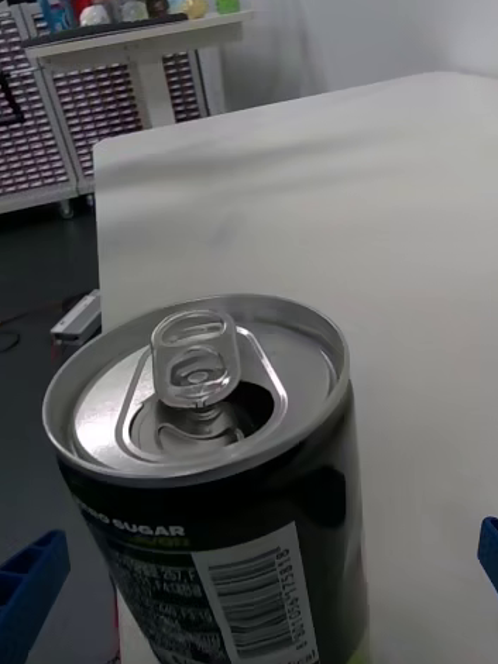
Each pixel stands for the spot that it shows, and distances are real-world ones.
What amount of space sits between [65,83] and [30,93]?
8.04 inches

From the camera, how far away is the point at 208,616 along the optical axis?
0.297 ft

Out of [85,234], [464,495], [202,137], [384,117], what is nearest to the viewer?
[464,495]

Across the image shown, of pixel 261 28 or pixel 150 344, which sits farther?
pixel 261 28

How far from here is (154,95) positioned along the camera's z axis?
5.451 ft

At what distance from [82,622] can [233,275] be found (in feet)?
3.133

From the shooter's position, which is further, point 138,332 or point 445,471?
point 445,471

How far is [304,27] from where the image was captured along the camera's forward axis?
60.65 inches

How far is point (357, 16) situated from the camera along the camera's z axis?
122.9 centimetres

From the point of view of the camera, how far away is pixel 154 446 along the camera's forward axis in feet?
0.286

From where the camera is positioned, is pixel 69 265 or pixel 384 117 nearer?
pixel 384 117

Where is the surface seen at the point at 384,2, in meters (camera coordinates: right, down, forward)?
(0.262, -0.634, 1.111)

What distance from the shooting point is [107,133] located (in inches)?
137.76

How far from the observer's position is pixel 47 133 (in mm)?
3414

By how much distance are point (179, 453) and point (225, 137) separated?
734 millimetres

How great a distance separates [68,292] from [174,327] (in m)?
2.591

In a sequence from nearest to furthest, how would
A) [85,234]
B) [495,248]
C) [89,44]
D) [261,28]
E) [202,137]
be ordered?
[495,248] → [202,137] → [89,44] → [261,28] → [85,234]

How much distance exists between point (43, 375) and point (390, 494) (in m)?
1.935

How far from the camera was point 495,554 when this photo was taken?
5.02 inches

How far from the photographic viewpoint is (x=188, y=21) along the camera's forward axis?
1.573 m

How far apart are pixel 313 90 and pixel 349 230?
4.330 ft

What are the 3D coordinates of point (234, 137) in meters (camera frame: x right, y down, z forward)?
(-0.018, -0.254, 0.756)

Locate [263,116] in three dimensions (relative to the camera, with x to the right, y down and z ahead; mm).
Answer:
(22, -323, 865)
